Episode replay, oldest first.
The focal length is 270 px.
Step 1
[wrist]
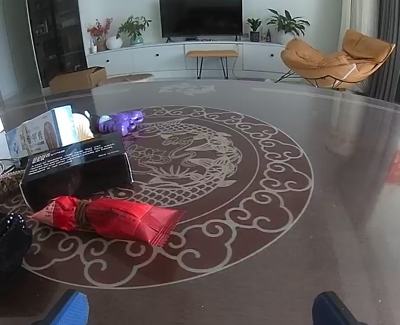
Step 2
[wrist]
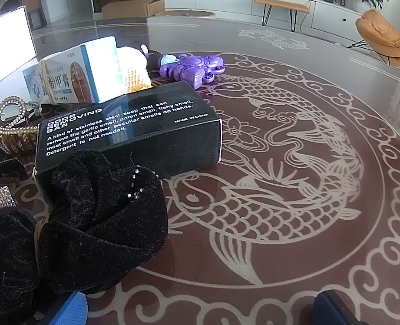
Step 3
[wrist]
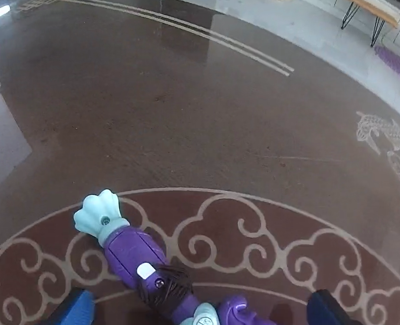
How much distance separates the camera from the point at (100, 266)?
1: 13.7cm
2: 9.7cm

1

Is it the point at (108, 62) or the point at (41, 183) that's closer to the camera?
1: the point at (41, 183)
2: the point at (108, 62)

1

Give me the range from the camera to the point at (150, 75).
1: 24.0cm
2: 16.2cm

1

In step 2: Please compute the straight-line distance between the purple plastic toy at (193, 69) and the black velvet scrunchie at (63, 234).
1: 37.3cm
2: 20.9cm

2

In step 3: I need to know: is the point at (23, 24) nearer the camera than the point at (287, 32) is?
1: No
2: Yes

2

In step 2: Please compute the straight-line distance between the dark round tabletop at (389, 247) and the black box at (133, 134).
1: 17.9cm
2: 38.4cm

1

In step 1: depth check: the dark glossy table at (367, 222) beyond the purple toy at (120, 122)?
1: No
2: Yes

1

